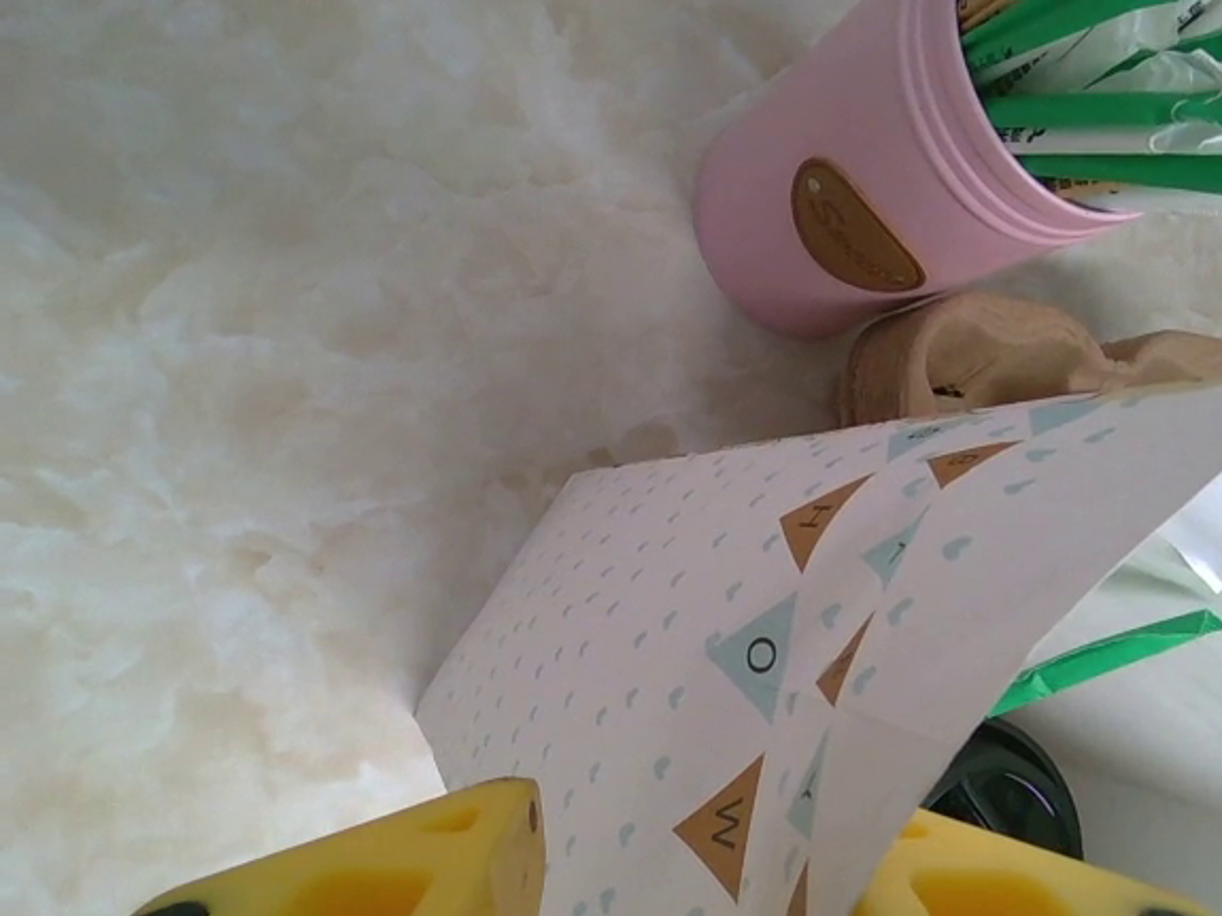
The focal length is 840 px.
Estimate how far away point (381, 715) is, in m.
0.300
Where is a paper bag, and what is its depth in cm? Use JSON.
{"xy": [738, 649], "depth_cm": 12.3}
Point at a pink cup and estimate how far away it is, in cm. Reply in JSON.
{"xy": [866, 192], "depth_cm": 26.4}
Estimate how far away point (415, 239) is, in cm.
31.1
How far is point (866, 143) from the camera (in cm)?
25.4
